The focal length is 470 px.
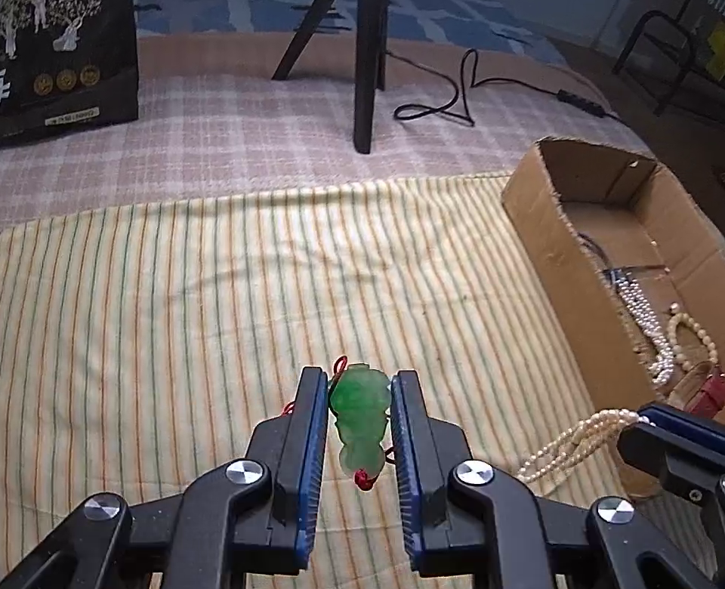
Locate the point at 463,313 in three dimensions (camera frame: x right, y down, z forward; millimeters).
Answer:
(63, 12, 288)

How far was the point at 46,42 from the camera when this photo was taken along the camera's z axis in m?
0.248

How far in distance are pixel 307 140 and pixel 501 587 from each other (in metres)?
0.352

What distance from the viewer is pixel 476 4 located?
0.770 metres

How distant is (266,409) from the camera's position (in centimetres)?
22.6

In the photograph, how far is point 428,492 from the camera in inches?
3.05

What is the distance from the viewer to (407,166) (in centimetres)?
36.4

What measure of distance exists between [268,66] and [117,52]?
0.169 meters

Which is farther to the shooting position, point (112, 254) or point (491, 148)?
point (491, 148)

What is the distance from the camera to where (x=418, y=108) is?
425mm

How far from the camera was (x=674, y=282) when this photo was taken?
0.354m

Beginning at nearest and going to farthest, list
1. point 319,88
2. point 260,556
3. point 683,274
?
point 260,556 → point 683,274 → point 319,88

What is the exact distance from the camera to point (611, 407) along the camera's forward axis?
249 mm

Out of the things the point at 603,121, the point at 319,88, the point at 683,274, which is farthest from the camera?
the point at 603,121

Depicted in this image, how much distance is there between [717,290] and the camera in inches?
12.26

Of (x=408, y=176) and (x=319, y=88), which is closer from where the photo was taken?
(x=408, y=176)

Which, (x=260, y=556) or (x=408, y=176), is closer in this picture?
(x=260, y=556)

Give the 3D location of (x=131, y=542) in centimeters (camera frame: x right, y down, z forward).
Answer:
(-4.0, 4.4, 6.6)

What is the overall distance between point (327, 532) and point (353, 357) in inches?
3.80

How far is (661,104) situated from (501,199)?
1714mm

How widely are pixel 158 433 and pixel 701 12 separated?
2693 millimetres

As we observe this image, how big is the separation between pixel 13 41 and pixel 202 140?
0.180 m

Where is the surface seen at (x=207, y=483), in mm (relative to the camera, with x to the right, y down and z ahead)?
(-28, 35, 77)
